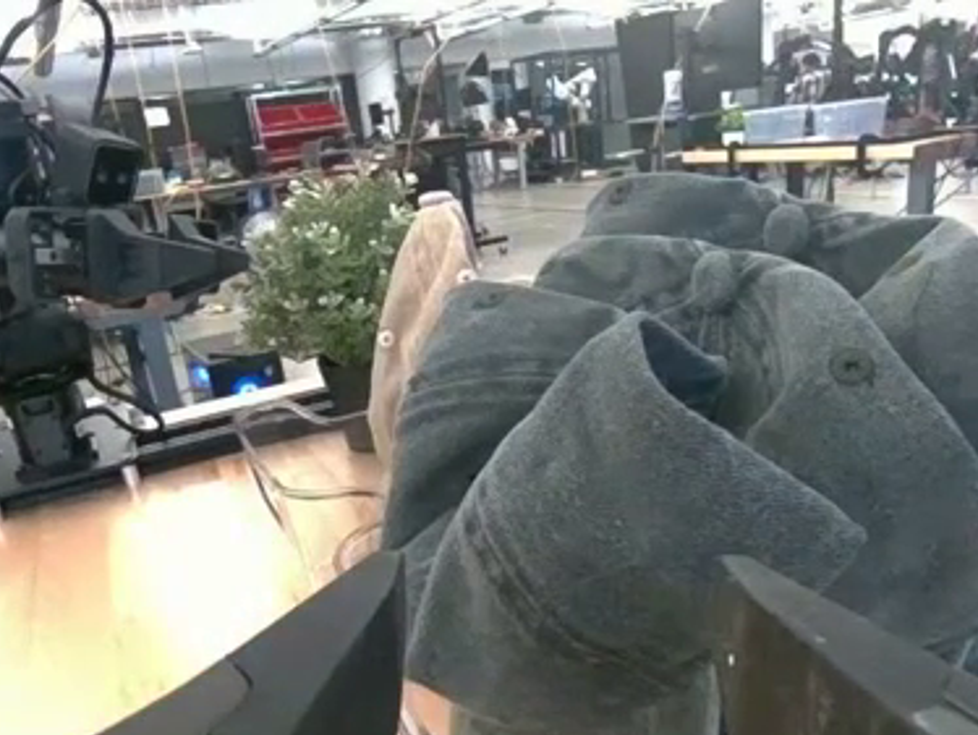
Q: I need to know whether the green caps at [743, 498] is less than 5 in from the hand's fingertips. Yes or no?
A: Yes.
